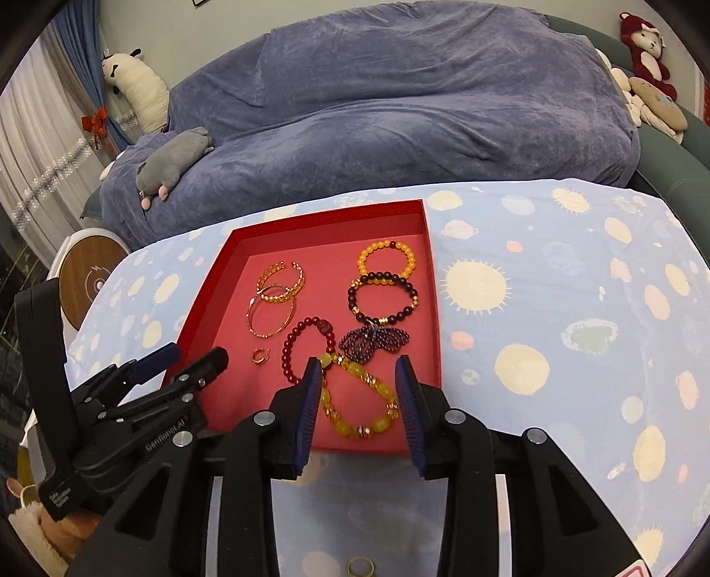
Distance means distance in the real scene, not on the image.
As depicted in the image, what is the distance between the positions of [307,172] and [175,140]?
79.0 centimetres

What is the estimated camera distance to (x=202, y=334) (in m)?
0.268

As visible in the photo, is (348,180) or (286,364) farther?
(348,180)

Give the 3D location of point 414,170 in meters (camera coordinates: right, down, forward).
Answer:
(0.171, -0.343, 0.741)

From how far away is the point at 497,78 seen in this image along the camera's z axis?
735mm

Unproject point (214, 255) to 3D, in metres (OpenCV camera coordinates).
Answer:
(-0.227, -0.055, 0.405)

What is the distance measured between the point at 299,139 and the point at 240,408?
2.736ft

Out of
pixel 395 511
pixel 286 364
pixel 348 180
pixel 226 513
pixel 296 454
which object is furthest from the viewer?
pixel 348 180

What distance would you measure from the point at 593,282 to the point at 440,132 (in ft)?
2.094

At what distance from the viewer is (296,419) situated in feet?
0.267

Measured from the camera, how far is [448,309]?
0.242m

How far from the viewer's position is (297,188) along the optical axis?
2.662 feet

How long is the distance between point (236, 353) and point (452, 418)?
24.9 centimetres

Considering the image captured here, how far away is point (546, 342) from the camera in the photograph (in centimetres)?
19.4

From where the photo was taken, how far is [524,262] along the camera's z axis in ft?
0.829

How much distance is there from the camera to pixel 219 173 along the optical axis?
0.848 metres

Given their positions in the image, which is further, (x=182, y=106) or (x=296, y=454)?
(x=182, y=106)

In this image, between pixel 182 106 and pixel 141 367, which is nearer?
pixel 141 367

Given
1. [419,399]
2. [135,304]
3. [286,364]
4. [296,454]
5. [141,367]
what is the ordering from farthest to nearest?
[135,304]
[286,364]
[141,367]
[419,399]
[296,454]

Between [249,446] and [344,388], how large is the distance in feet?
0.527

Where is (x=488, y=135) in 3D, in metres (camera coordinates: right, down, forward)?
(0.381, -0.445, 0.645)

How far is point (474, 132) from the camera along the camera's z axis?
2.146ft

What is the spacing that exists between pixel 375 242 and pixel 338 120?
723mm
